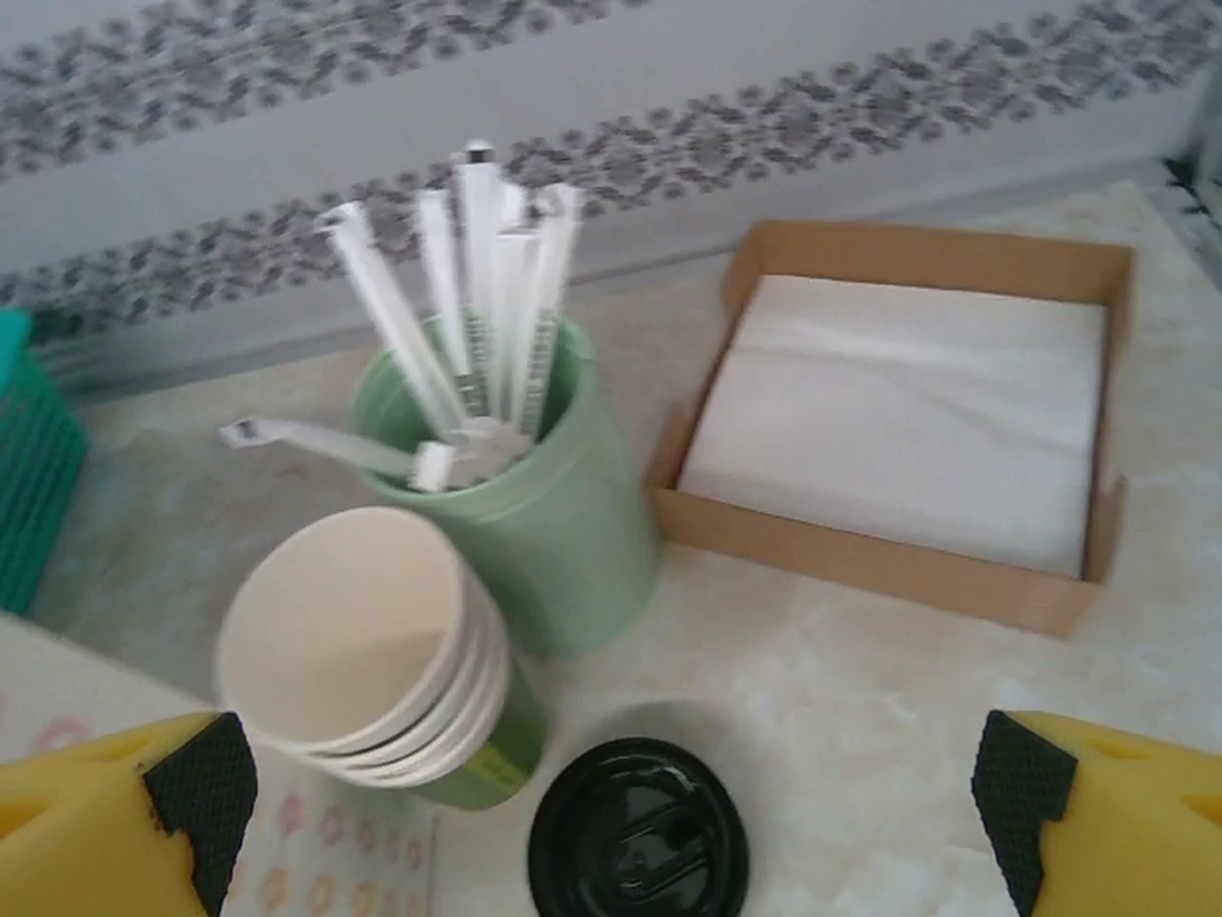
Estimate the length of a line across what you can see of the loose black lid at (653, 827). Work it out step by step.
Physical size ≈ 8.7 cm
Opposite edges: (531, 827), (741, 827)
Size in the image = 741 - 531 = 210 px
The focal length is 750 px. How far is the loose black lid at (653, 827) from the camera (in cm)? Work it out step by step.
Distance = focal length · physical size / size in the image = 750 · 8.7 / 210 = 31.1 cm
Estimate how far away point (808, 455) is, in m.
0.41
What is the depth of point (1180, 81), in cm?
48.7
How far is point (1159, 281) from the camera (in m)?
0.45
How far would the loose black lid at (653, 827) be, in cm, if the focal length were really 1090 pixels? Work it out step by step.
Distance = focal length · physical size / size in the image = 1090 · 8.7 / 210 = 45.2 cm
